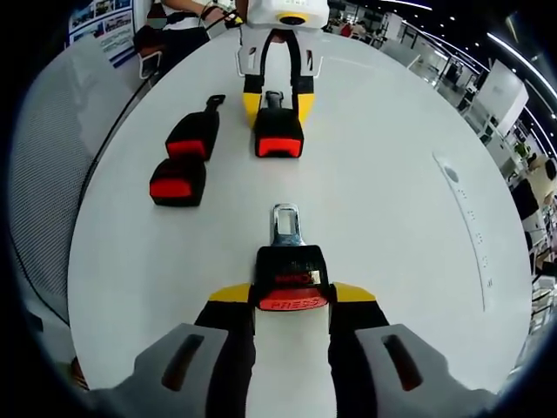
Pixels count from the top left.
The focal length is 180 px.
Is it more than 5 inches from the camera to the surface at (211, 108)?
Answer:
yes
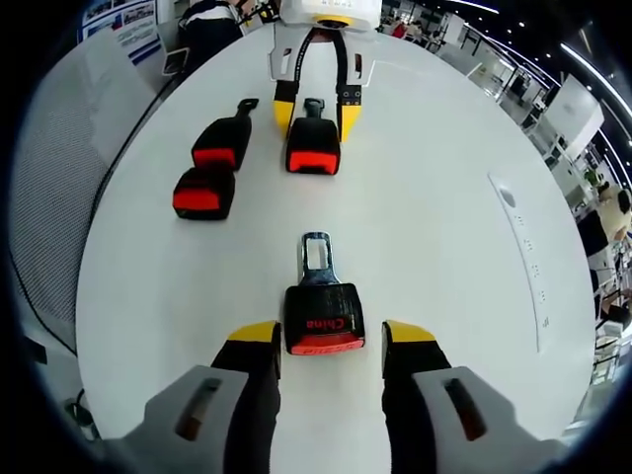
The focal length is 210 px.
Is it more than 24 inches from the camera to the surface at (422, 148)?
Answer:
no
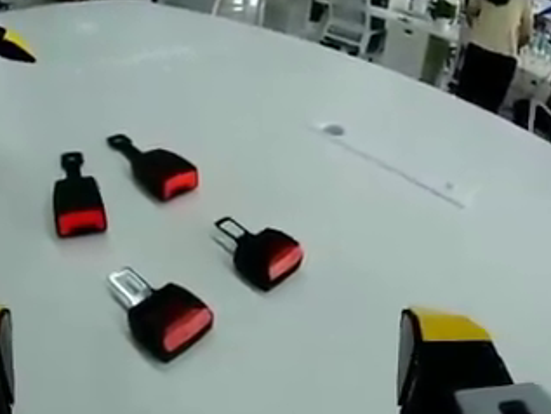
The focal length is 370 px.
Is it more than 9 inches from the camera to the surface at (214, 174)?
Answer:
yes
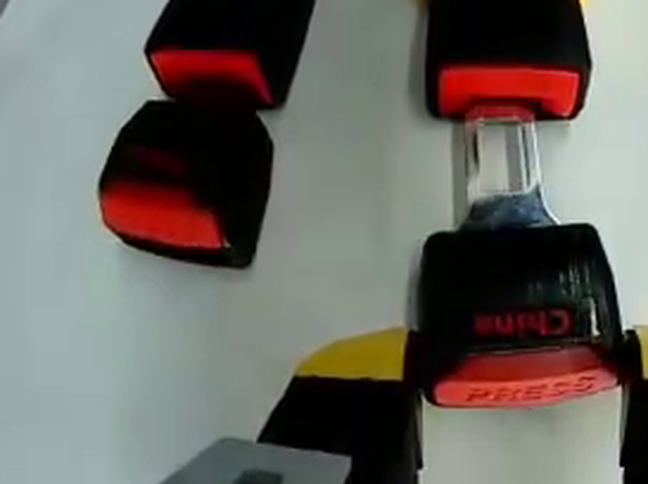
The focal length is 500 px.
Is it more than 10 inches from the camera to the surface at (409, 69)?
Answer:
no
